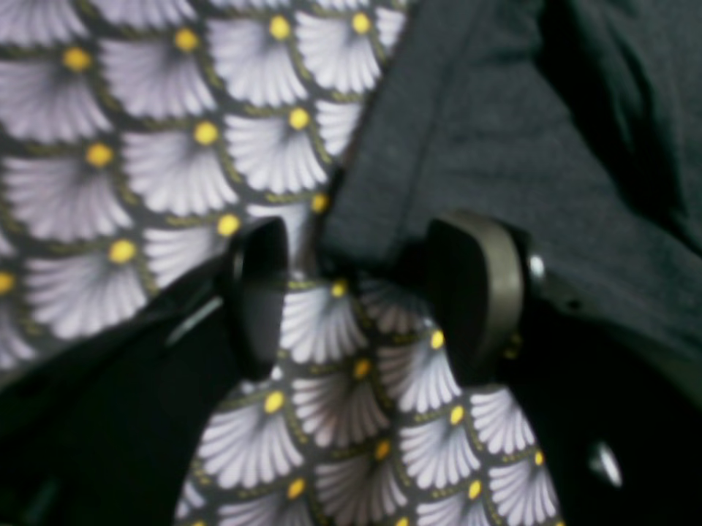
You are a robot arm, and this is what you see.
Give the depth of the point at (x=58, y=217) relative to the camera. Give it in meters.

0.105 meters

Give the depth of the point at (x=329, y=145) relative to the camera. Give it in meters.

0.126 meters

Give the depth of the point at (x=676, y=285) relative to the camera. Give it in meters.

0.148 meters

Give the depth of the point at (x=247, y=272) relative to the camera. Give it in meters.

0.085 meters

